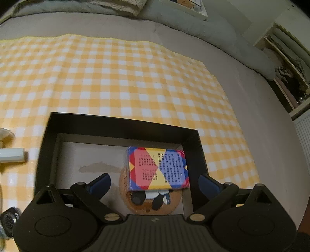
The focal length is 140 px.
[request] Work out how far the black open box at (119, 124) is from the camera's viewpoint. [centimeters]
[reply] 17.3 cm.
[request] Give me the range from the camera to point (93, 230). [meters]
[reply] 0.049 m.
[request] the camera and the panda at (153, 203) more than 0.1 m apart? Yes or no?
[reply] Yes.
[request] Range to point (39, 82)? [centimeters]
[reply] 20.7 cm.
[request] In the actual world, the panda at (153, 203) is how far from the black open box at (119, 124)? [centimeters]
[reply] 11.6 cm.
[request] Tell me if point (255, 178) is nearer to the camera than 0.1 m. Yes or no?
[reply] No.
